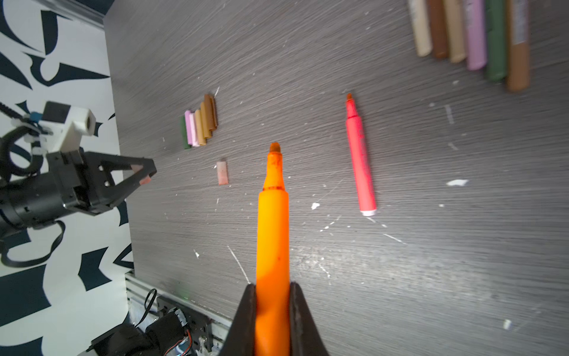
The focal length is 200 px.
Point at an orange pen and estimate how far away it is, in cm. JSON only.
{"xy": [273, 276], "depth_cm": 8.2}
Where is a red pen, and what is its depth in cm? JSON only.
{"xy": [354, 126], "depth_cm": 20.9}
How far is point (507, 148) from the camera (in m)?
0.16
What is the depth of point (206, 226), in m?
0.40
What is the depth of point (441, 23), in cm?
16.9
